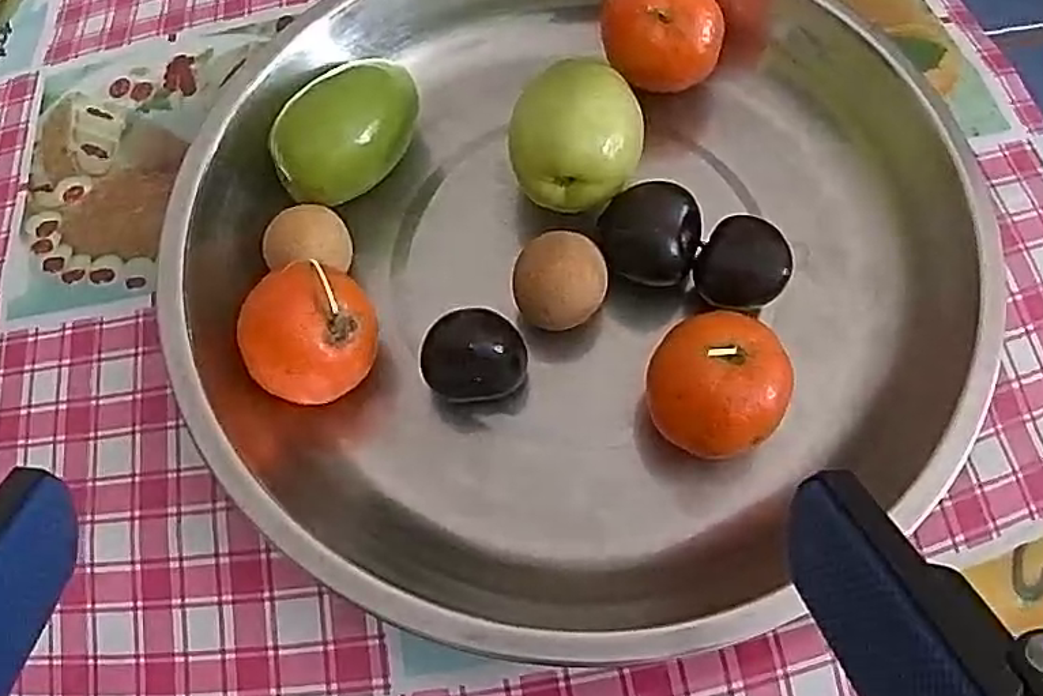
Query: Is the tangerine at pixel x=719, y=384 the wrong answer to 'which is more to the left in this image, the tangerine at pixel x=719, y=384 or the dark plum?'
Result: Yes
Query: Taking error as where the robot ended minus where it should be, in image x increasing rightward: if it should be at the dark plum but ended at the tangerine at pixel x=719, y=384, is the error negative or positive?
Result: Positive
